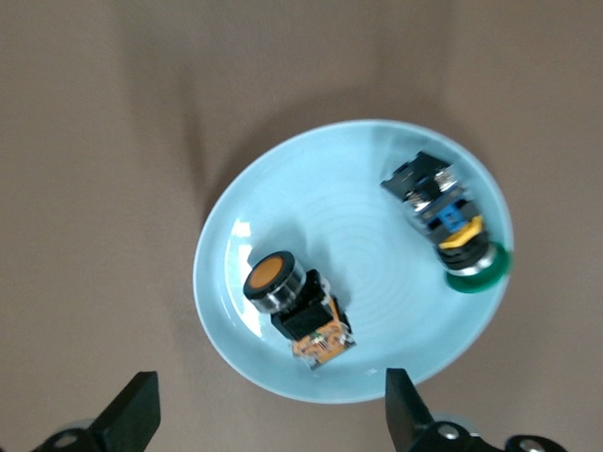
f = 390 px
Work out which of point (1, 5) and the light blue plate seen at (375, 258) is closer to the camera.
Point (1, 5)
The orange switch seen at (295, 309) is how far from the camera?
Around 8.5 inches
Estimate how far from the lens point (317, 107) is.
Around 7.9 inches
Say the depth of point (307, 152).
Around 8.0 inches
Which is further into the scene, point (472, 446) or point (247, 24)?
Point (247, 24)
Between point (12, 403) and point (329, 137), which is further from where the shot was taken?
Point (12, 403)
How much is the distance from point (317, 107) to the orange switch seen at (295, 309)?
Around 4.3 inches
